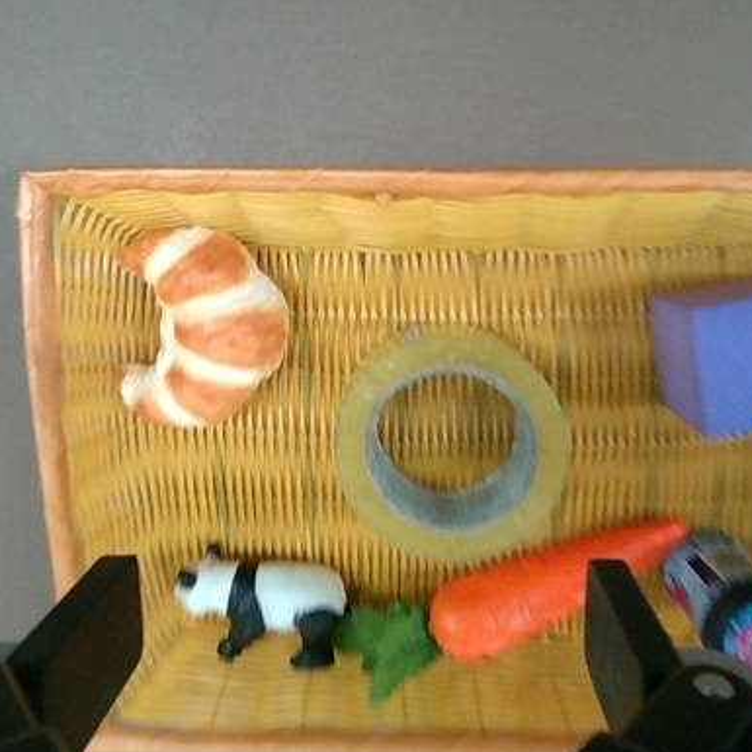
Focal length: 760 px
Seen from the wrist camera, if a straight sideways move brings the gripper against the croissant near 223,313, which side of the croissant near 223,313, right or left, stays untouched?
Left
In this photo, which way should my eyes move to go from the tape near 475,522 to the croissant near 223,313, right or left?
Left
